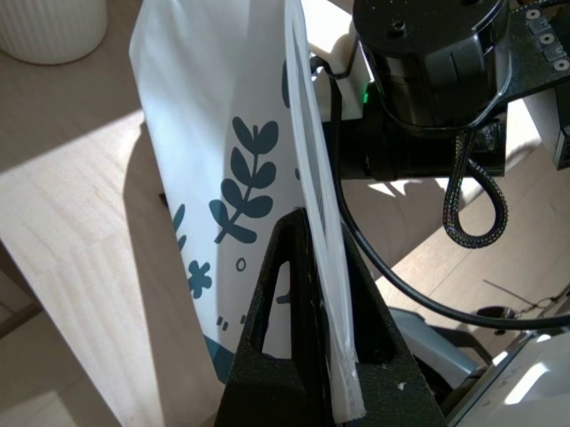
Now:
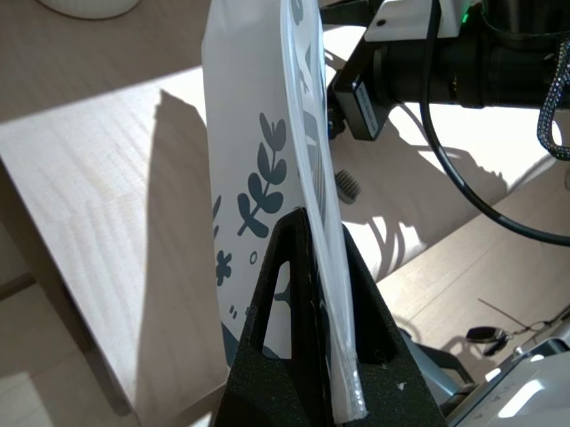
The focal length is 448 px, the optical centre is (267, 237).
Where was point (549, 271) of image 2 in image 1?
[564, 235]
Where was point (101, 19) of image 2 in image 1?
[68, 62]
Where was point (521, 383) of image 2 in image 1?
[527, 366]
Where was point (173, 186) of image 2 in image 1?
[154, 222]
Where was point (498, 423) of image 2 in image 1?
[504, 410]
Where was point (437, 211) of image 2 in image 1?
[419, 212]
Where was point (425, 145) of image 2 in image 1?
hidden
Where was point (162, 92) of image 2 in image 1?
[136, 128]
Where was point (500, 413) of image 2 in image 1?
[506, 400]
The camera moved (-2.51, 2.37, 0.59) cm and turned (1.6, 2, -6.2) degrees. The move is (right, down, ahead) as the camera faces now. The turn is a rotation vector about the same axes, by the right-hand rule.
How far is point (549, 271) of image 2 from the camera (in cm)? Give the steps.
In image 1: (564, 235)
Lens distortion: small
Without the rotation = (564, 235) rotated by (-1.6, -2, 6.2) degrees = (540, 278)
Parallax in x = 540 - 549 = -9 px, too small to triangulate
Depth ≈ 136.8 cm
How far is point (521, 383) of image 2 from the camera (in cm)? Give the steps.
In image 1: (527, 366)
Lens distortion: small
Without the rotation = (527, 366) rotated by (-1.6, -2, 6.2) degrees = (493, 403)
Parallax in x = 493 - 521 = -28 px
Pixels from centre = 493 - 267 = 226 px
Depth = (focal length * move right - pixels from centre * move ahead) / parallax = (448 * (-2.51) - 226 * 0.59) / (-28) = (-1124.48 - 133.34) / (-28) = -1257.82 / (-28) = 44.9 cm
